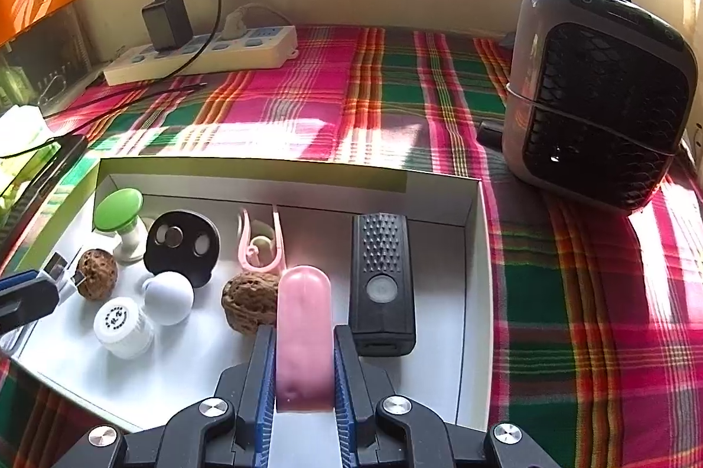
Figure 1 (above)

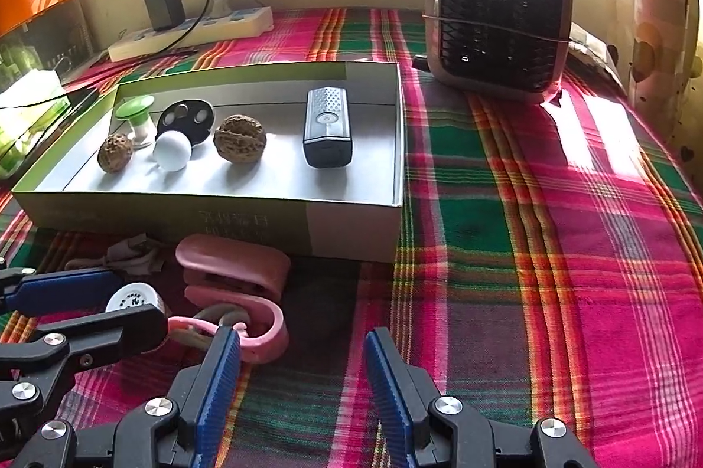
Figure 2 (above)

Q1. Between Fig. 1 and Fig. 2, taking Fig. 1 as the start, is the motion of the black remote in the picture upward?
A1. yes

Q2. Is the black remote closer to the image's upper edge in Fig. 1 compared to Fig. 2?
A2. no

